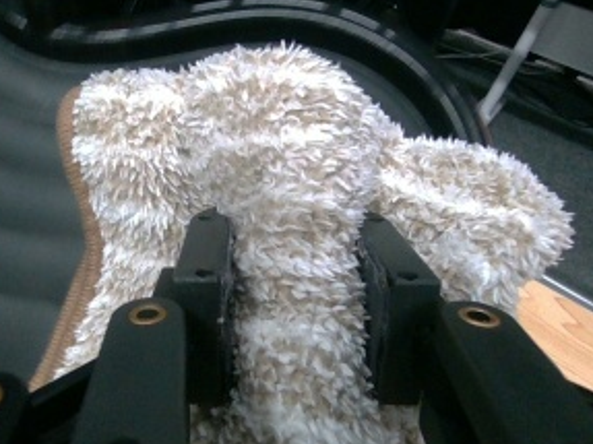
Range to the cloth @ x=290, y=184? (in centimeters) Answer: 10.0 centimeters.
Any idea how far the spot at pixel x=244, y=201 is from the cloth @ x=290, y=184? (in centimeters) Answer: 1.1 centimeters.
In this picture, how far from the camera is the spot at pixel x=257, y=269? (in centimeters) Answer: 9.3 centimeters.
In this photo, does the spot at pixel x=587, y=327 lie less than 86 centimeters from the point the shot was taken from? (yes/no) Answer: Yes.
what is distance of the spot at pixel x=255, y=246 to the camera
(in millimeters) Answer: 94 millimeters.
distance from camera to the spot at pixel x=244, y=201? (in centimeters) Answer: 10.3 centimeters.
